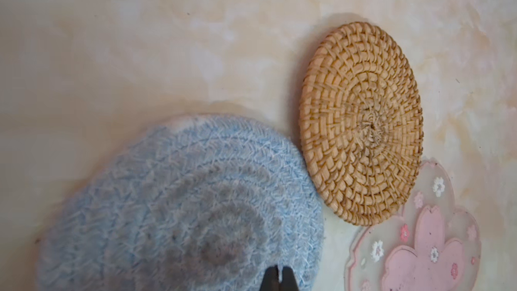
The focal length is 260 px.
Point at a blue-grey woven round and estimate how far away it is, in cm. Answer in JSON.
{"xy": [159, 248], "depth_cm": 9.7}
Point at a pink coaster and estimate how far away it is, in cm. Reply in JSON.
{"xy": [413, 263], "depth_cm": 17.6}
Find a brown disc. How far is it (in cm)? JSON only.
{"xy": [359, 105], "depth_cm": 14.7}
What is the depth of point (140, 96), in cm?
9.5
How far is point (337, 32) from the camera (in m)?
0.135
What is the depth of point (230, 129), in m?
0.112
